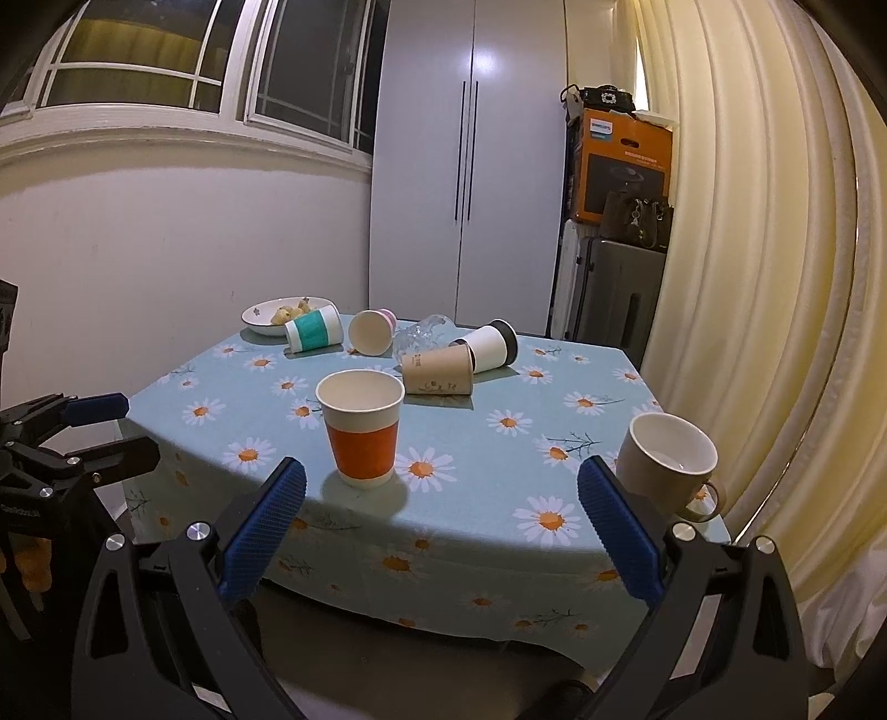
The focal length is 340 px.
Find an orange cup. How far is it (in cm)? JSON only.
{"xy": [367, 391], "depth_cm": 29.9}
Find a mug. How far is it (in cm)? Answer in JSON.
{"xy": [676, 456], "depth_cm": 28.7}
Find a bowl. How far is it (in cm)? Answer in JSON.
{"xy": [260, 313], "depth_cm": 67.7}
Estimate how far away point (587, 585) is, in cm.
24.0
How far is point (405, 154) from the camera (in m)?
1.52
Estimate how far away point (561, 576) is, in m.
0.24
